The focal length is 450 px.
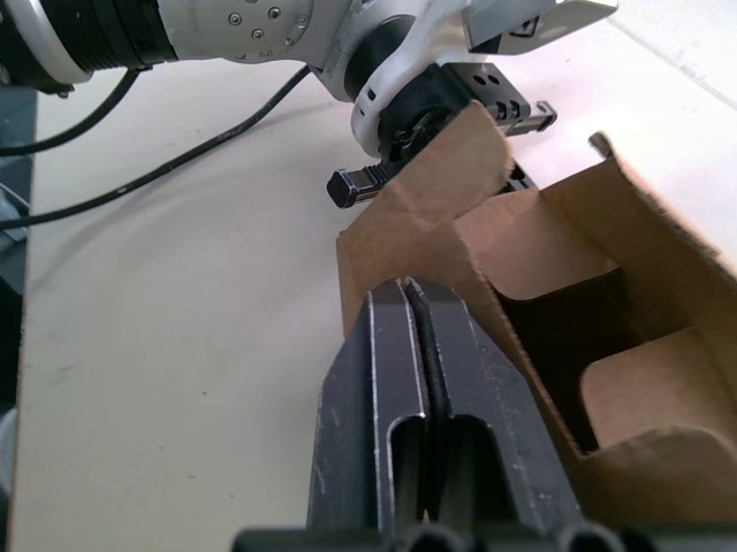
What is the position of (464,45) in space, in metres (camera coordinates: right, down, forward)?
(0.038, -0.089, 0.173)

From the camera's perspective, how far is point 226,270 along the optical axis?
0.22 meters

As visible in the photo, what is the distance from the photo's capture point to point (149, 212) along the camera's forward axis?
24.6 centimetres

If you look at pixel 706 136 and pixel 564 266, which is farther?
pixel 706 136

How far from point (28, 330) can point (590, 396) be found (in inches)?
9.34

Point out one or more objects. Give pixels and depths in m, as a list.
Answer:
- pale cream bench (172, 346): 0.198 m

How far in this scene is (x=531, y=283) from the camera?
0.370 feet

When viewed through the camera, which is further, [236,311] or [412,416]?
[236,311]

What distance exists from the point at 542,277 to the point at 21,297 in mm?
242

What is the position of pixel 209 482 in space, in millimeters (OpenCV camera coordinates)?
(-58, 77, 164)

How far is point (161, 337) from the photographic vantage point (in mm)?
201

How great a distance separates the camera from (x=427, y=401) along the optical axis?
6.2 cm

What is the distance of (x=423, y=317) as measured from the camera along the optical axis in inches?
3.03

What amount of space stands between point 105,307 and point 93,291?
1.3 centimetres

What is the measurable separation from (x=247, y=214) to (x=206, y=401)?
100mm

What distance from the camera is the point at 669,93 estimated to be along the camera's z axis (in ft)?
0.86

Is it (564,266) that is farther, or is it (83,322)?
(83,322)

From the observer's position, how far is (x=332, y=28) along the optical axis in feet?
0.64
